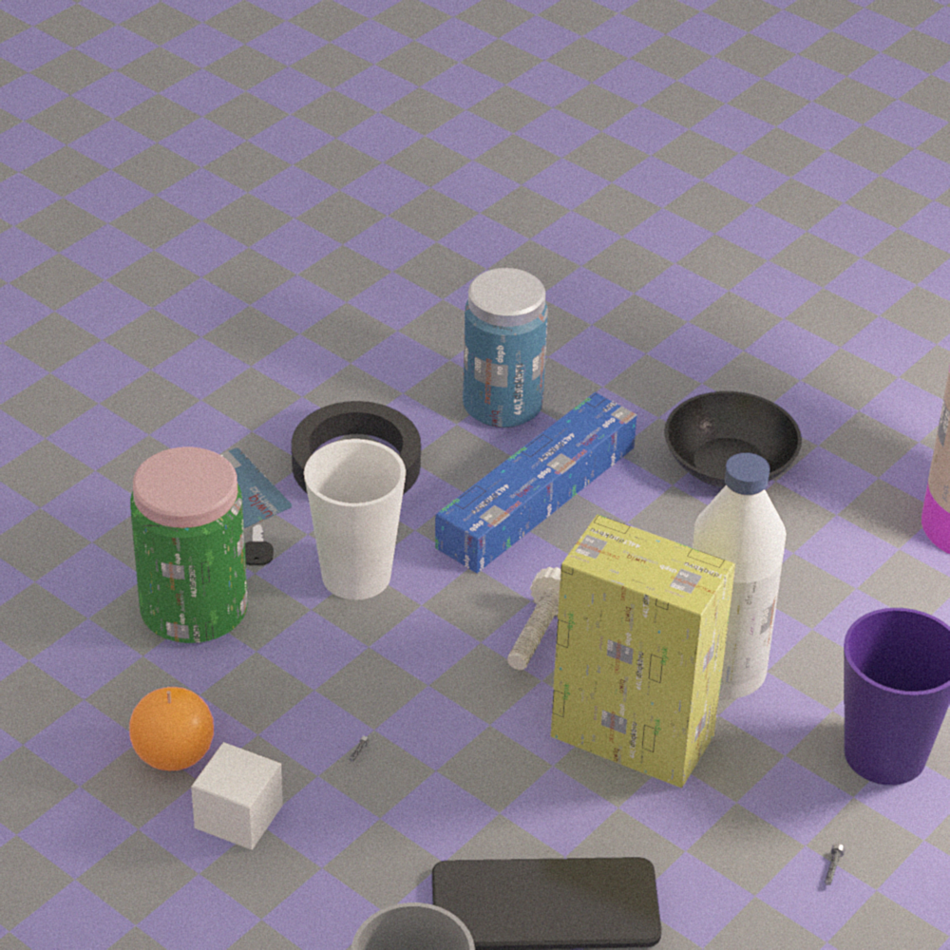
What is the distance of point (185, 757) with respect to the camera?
5.908 ft

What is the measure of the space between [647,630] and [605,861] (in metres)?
0.164

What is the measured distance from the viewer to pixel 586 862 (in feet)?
5.783

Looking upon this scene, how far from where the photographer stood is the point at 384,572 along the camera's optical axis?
76.91 inches

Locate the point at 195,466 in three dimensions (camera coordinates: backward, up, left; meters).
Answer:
(-1.870, 0.006, 0.204)

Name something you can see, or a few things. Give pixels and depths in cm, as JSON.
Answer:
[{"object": "box", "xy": [639, 649], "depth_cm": 175.8}, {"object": "bottle", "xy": [757, 561], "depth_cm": 180.1}]

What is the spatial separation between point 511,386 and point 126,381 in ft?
1.081

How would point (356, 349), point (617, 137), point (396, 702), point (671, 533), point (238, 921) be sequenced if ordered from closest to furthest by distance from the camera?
point (238, 921)
point (396, 702)
point (671, 533)
point (356, 349)
point (617, 137)

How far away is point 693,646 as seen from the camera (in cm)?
173.1

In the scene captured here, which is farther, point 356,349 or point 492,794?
point 356,349

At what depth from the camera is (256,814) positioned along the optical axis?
1.762 meters

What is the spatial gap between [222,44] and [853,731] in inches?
42.65

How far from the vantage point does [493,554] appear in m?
1.991

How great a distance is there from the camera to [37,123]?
7.983 feet

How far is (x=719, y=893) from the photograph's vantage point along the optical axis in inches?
69.10

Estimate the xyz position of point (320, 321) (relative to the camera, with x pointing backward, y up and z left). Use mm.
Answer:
(-2216, 133, 133)

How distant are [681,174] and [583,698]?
0.734 m

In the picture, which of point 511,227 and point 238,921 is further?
point 511,227
